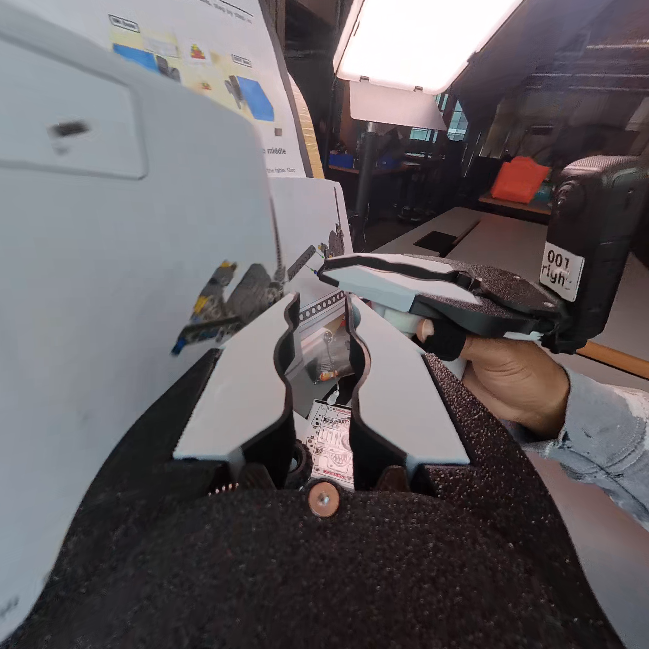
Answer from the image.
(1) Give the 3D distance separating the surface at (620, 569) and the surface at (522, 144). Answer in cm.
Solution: Best guess: 527.8 centimetres.
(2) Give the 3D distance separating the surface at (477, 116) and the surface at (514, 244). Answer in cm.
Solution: Best guess: 73.6 centimetres.
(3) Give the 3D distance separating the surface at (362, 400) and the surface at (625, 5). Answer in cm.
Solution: Best guess: 656.8 centimetres.
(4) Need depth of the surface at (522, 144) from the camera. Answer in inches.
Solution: About 154.2 inches.
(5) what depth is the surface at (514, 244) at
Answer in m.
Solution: It's 1.025 metres away.
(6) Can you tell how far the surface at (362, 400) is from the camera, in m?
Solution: The depth is 0.077 metres.
